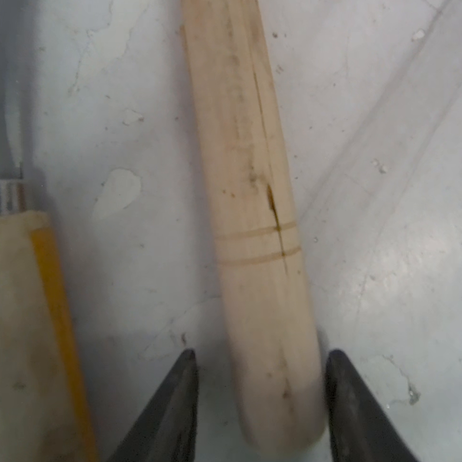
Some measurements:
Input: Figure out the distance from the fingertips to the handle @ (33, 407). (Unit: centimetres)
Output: 6.0 cm
